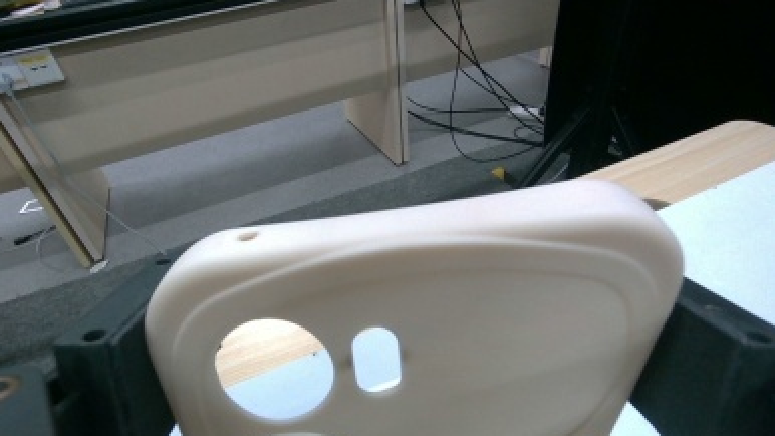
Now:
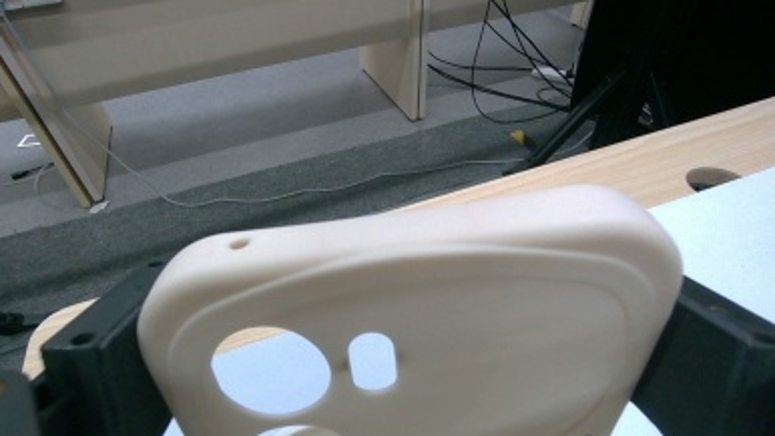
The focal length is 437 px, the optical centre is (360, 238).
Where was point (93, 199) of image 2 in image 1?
[93, 259]
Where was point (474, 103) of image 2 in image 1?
[454, 144]
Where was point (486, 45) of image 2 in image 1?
[461, 90]
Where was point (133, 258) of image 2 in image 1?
hidden
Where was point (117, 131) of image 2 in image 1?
[115, 192]
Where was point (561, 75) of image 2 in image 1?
[533, 113]
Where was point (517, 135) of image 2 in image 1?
[497, 172]
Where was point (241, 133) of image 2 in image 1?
[235, 187]
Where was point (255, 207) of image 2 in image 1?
hidden
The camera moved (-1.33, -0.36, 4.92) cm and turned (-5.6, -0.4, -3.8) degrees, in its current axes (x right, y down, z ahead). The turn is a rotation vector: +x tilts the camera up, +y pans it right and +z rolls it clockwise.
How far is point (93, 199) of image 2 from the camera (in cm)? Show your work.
Match in image 1: (93, 259)
Lens distortion: small
Without the rotation = (93, 259) rotated by (5.6, 0.4, 3.8) degrees = (97, 199)
Disparity in x = 97 − 93 = 4 px, too small to triangulate
Depth by eye ≈ 145.6 cm
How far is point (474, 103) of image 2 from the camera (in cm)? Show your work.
Match in image 1: (454, 144)
Lens distortion: small
Without the rotation = (454, 144) rotated by (5.6, 0.4, 3.8) degrees = (467, 105)
Disparity in x = 467 − 474 = -7 px, too small to triangulate
Depth by eye ≈ 178.2 cm
